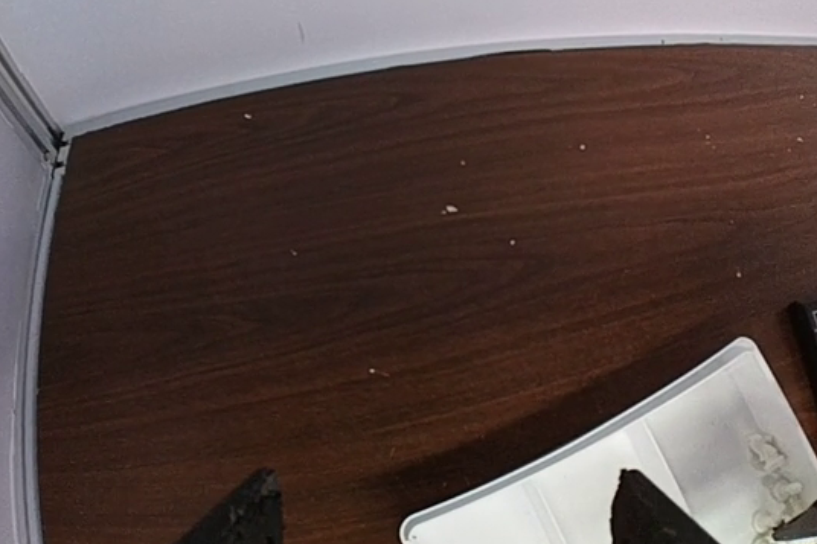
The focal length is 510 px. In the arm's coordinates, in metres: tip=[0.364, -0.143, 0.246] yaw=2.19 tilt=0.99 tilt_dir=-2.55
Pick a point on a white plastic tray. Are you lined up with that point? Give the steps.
White plastic tray: at (532, 524)
Where the gripper would land if it went straight down: (431, 516)
Gap right in the picture ≈ 0.063 m
Gap up in the picture ≈ -0.006 m
Picture right, in the arm's axes = (cos(yaw), sin(yaw)) = (cos(2.19), sin(2.19)) = (-0.580, 0.814)
Picture up, in the arm's axes = (-sin(yaw), cos(yaw)) = (-0.814, -0.580)
Move = gap right * picture right + gap up * picture up = 0.063 * (-0.580, 0.814) + (-0.006) * (-0.814, -0.580) = (-0.032, 0.055) m
Target = tip + move = (0.364, -0.143) + (-0.032, 0.055) = (0.332, -0.088) m
Length of the move = sqrt((-0.032)^2 + 0.055^2) = 0.064 m
Lined up (within 0.02 m)? 0.064 >= 0.02, so no
